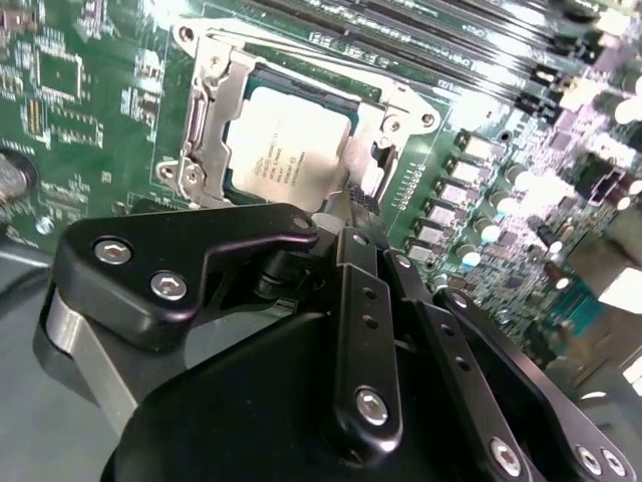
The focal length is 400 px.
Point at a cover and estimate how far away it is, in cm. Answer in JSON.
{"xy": [207, 109], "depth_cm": 14.8}
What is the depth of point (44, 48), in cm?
14.5
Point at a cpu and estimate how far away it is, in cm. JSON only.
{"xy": [291, 141], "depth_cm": 15.1}
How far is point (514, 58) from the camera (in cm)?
13.9
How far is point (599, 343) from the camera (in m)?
0.181
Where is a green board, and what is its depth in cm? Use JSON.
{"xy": [81, 131], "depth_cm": 16.1}
